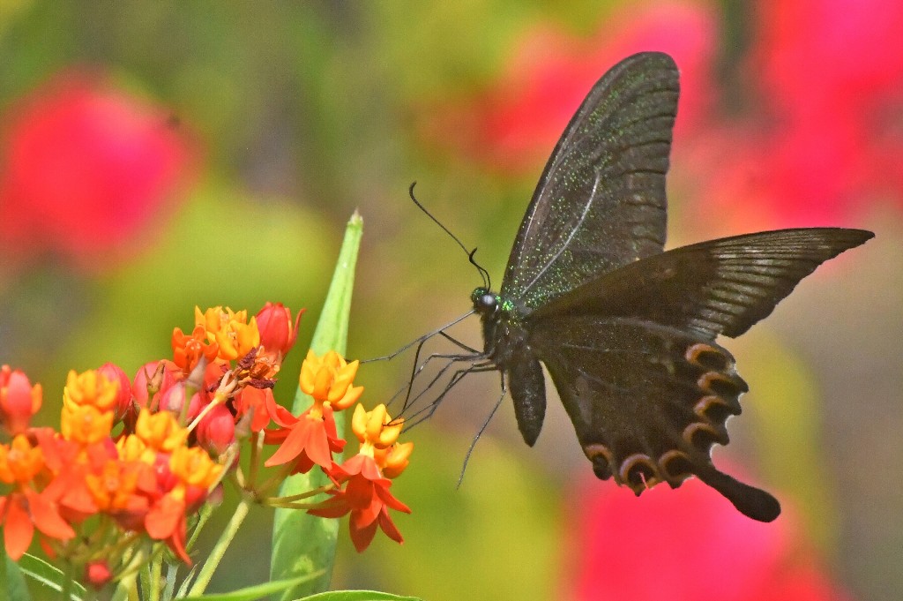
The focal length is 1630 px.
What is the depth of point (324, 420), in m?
0.237
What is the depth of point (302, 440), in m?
0.232
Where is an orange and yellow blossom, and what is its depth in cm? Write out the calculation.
Pixel: (369, 479)
Opposite edges: (354, 548), (382, 405)
Size in the image = √((382 − 354)² + (548 − 405)²) = 146 px
Real size ≈ 2.1 cm
Depth = focal length × real size ÷ size in the image = 1630 × 2.1 ÷ 146 = 23.4 cm
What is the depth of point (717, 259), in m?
0.285
